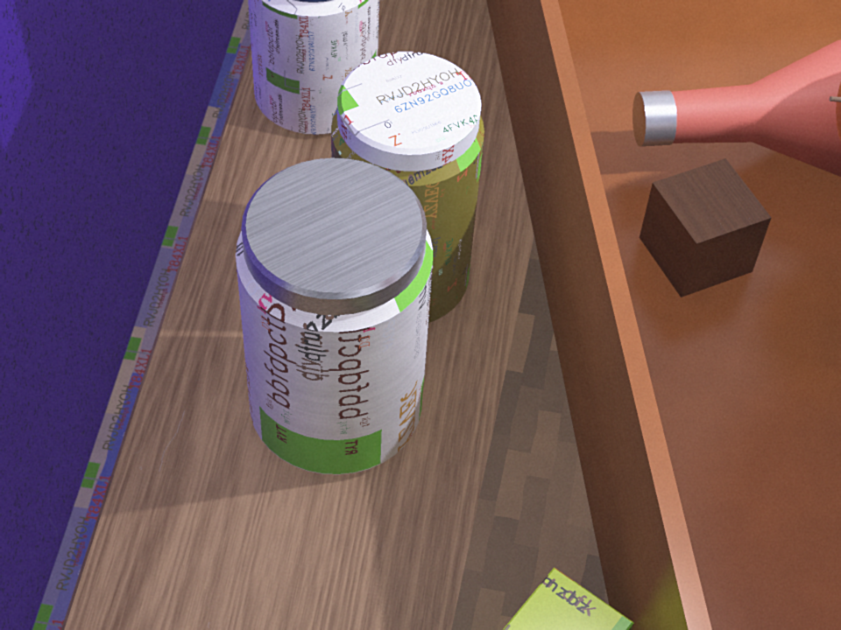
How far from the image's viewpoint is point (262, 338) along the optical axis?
658 mm

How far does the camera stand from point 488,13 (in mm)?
936

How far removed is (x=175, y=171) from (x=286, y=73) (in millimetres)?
865

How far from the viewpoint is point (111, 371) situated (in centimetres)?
152.1

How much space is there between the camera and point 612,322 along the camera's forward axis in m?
0.651

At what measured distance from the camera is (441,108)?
2.282ft

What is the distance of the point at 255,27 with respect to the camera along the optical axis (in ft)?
2.689

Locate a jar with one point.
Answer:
(335, 313)

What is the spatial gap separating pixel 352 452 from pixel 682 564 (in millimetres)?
192

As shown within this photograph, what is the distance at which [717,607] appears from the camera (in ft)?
2.278

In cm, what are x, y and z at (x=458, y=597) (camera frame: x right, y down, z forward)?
(1.8, 13.1, 69.5)

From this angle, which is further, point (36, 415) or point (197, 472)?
point (36, 415)

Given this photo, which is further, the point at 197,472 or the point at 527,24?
the point at 527,24

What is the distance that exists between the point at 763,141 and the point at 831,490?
20.5 centimetres

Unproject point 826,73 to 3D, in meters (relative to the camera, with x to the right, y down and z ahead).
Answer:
(0.219, -0.131, 0.813)

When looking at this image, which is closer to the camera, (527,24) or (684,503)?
(684,503)

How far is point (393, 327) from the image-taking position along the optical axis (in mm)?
645

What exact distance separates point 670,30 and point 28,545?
742mm
